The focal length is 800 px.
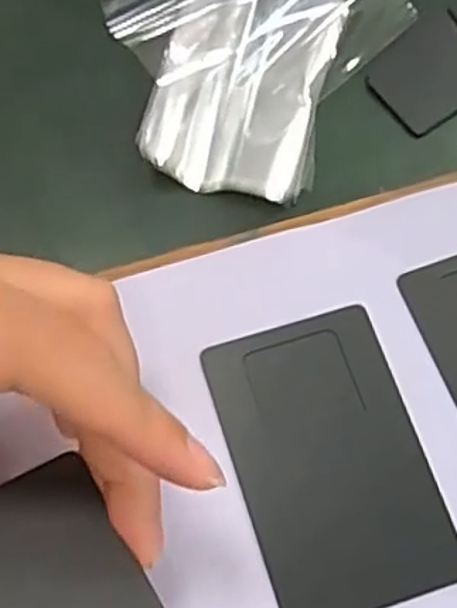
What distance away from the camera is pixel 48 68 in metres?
0.313

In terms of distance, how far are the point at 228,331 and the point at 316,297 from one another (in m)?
0.030

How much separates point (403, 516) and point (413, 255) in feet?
0.268

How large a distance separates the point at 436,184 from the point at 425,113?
4.1 cm

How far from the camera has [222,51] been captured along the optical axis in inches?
11.58

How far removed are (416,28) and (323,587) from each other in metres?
0.208

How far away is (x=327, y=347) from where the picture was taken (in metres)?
0.246

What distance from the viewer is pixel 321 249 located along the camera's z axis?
0.838ft

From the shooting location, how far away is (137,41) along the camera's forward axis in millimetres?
288

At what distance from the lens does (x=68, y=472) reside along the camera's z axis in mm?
202

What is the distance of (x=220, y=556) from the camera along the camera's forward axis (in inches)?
8.65

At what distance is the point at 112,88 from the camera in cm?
30.9

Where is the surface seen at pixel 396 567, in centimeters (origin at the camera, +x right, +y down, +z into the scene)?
(4.7, 7.3, 22.2)

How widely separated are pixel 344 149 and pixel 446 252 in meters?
0.060

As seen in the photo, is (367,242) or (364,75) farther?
(364,75)

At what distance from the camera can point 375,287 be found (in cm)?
25.1

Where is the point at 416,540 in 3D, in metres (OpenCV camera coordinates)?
(0.053, 0.067, 0.225)

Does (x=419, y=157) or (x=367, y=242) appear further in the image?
(x=419, y=157)

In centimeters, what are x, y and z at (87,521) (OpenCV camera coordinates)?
(-3.4, 5.3, 19.4)

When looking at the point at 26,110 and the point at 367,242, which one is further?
the point at 26,110
